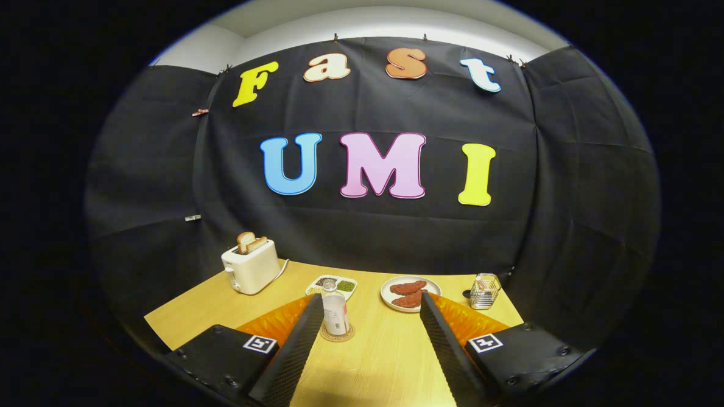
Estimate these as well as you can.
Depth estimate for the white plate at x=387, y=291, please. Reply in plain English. The distance between the camera and the white plate at x=387, y=291 comes out to 59.1 centimeters.
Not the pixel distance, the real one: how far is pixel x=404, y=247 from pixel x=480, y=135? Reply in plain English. The distance of pixel x=404, y=247 from pixel x=480, y=135 is about 64.5 centimeters.
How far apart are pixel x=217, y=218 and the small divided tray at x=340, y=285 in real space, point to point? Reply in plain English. The distance of pixel x=217, y=218 from the small divided tray at x=340, y=285 is about 87.4 centimeters.
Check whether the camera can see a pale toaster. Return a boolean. True
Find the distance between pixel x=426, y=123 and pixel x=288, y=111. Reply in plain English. Measured point to point, pixel x=426, y=123 and pixel x=288, y=111 are 62.7 centimeters apart.
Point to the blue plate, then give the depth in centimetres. I don't see any blue plate in this image.
